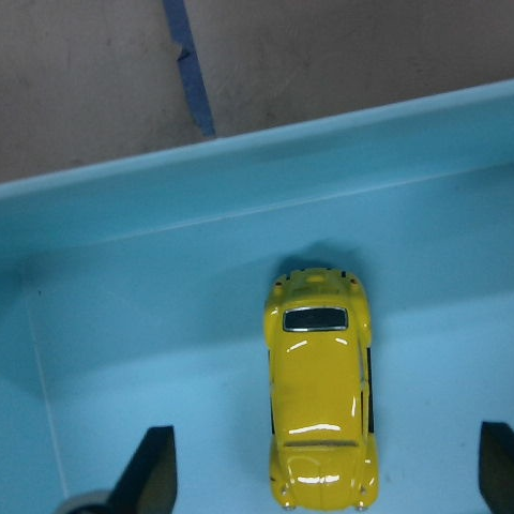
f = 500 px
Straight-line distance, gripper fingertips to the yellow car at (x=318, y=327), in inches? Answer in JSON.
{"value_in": 1.9}
